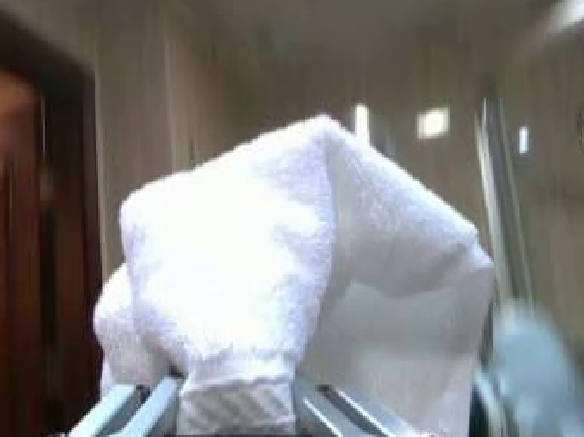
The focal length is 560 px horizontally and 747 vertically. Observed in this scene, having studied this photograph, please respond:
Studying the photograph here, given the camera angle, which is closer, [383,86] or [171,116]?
[171,116]

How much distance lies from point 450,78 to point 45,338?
194.7 cm

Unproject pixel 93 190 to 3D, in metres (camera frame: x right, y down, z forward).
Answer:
(-0.669, -0.073, 1.804)

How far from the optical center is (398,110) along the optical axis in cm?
271.1

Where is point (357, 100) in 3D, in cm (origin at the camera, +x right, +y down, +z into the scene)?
(32.5, -45.3, 288.0)

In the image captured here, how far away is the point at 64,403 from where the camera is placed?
1.702m

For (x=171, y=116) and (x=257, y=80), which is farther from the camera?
(x=257, y=80)

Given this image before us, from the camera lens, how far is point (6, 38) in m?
1.490

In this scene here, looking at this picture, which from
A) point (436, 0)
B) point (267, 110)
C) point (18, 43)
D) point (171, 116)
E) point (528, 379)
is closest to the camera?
point (528, 379)

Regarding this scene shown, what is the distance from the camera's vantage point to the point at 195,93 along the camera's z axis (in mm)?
2105

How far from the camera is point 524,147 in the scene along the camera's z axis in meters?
2.565

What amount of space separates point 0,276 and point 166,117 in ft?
2.335

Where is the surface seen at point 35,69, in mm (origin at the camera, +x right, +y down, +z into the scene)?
(-818, -360, 1658)

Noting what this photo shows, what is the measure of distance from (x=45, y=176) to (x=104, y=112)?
0.275 metres

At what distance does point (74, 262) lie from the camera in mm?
1741

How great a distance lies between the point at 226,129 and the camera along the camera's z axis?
94.93 inches

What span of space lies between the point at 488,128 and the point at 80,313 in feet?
5.903

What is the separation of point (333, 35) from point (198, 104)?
68.9cm

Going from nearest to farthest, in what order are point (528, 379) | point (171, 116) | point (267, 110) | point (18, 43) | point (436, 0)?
1. point (528, 379)
2. point (18, 43)
3. point (171, 116)
4. point (436, 0)
5. point (267, 110)

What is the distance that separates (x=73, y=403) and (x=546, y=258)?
6.337ft

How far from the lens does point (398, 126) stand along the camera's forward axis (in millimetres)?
2778

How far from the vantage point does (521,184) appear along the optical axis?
2.544 m
